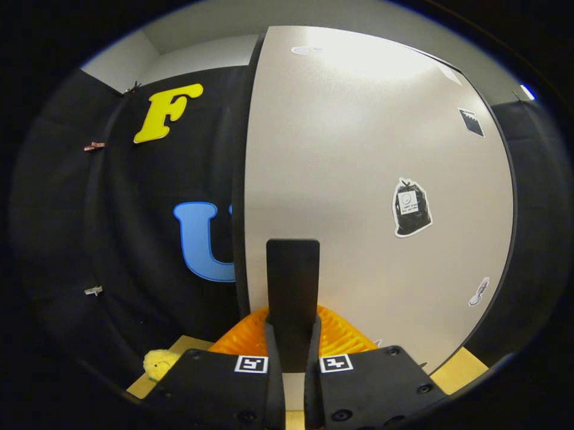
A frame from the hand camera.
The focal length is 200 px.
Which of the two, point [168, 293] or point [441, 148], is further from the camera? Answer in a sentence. Point [168, 293] is more distant.
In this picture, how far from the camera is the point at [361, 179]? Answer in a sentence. It's 14.4 centimeters away.
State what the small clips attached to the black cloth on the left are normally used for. Holding or fastening things together.
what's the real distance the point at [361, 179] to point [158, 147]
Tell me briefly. approx 74.4 centimeters
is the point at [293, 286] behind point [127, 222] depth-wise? no
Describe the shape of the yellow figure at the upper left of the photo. It is shaped like a capital letter F.
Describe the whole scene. A wide-angle view shows a black gripper with orange fingertips and small printed markers in front of a large pale panel with several stickers on it. To the left, a yellow letter F and a blue letter U stand out against black cloth. A fuzzy yellow object sits at the lower left, near a light wood-coloured surface.
